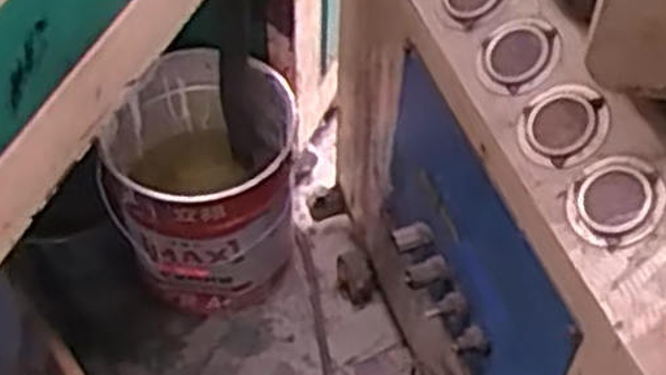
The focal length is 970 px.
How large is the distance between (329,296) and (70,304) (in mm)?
453

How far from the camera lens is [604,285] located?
0.876 meters

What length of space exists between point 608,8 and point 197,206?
793 mm

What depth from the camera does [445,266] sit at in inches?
49.31

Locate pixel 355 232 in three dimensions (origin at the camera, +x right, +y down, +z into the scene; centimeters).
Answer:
(4.0, 7.9, 170.9)

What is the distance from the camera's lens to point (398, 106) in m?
1.283

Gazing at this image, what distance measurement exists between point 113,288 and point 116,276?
2.1 centimetres

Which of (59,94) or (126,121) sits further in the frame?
(126,121)

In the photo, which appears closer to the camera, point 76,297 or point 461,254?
point 461,254

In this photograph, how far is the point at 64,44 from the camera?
2.922ft

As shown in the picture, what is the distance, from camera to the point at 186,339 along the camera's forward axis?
1628 mm

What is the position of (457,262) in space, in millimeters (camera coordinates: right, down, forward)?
(158, 95, 1234)

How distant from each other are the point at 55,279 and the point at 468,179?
0.875 meters

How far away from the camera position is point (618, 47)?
31.67 inches

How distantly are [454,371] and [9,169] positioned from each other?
73.6cm

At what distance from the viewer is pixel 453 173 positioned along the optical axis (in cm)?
119.6

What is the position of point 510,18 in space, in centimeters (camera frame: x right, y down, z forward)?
(19.0, -18.0, 105.4)

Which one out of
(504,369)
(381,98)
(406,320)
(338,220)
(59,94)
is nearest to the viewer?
(59,94)

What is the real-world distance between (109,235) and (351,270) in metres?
0.438

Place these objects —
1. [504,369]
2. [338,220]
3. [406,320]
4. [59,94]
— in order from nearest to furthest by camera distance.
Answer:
[59,94] < [504,369] < [406,320] < [338,220]

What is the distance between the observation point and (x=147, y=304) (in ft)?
5.500

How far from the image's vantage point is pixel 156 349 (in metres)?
1.616
